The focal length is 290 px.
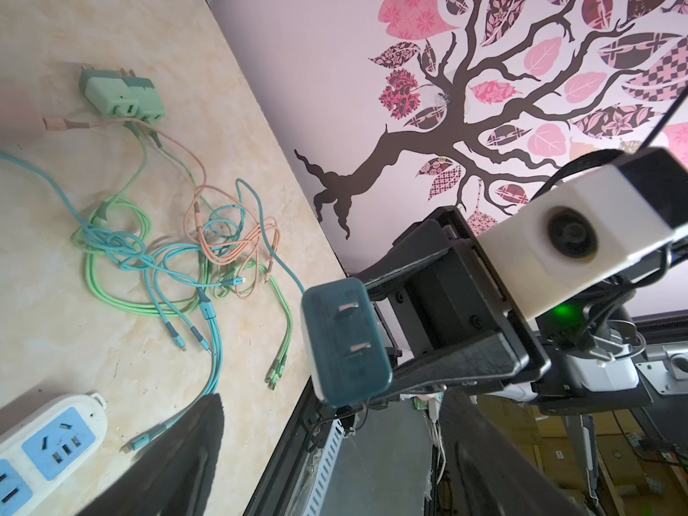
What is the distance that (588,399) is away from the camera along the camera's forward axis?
1.316 feet

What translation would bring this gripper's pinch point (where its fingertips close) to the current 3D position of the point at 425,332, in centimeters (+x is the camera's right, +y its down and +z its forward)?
(5.7, -0.2, 9.5)

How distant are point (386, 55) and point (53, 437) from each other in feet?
2.277

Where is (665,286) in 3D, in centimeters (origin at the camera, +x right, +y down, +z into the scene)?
(63.8, 5.2, 61.1)

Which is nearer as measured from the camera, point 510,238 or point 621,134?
point 510,238

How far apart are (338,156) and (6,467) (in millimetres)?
654

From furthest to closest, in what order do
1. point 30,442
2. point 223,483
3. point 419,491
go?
point 419,491, point 223,483, point 30,442

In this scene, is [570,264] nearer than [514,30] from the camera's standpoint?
Yes

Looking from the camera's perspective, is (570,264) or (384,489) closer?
(570,264)

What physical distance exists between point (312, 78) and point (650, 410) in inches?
36.21

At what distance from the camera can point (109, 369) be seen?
277 millimetres

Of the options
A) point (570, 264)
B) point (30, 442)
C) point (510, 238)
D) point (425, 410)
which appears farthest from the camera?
point (425, 410)

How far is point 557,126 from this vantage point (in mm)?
543

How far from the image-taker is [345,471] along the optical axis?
0.543 metres

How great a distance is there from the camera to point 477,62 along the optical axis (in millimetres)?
535

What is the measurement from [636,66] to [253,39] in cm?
72.0

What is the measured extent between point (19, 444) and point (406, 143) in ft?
2.205

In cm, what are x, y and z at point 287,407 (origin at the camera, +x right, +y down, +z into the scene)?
(-9.1, 22.2, 46.4)

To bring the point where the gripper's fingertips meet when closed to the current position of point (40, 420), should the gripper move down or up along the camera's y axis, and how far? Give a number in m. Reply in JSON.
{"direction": "down", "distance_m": 0.068}

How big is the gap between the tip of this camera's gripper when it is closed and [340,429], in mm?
527

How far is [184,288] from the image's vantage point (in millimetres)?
365

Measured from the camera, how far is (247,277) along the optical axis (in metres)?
0.463

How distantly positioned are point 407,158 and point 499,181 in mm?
193

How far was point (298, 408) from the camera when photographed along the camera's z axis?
1.584 ft

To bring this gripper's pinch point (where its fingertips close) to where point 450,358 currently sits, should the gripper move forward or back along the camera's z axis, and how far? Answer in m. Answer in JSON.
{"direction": "forward", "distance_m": 0.046}

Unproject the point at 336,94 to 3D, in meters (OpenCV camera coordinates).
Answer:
(-0.018, -0.342, 0.629)

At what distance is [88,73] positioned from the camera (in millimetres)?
303
